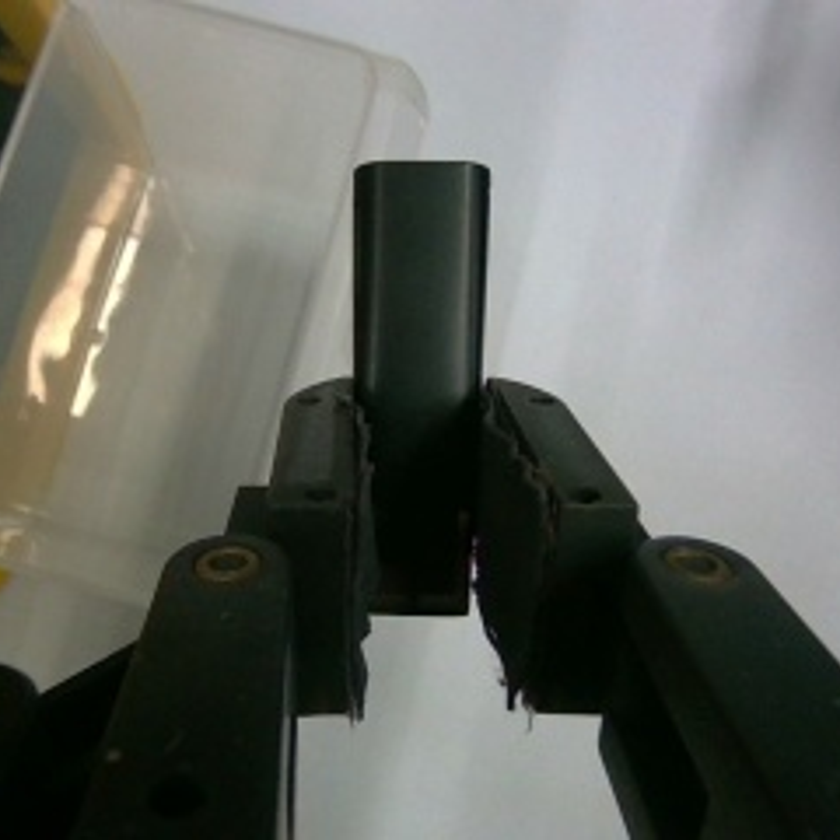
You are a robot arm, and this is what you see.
Query: Along whichever side is longest, how long is the dark cylinder? Report lengths in cm.
Result: 5.4cm.
Query: Looking at the dark cylinder, how wide is it? Report lengths in cm.
Result: 1.5cm.
Query: Tell me how far into the scene the dark cylinder sits, measured from the camera. Report lengths in cm.
Result: 8.9cm.
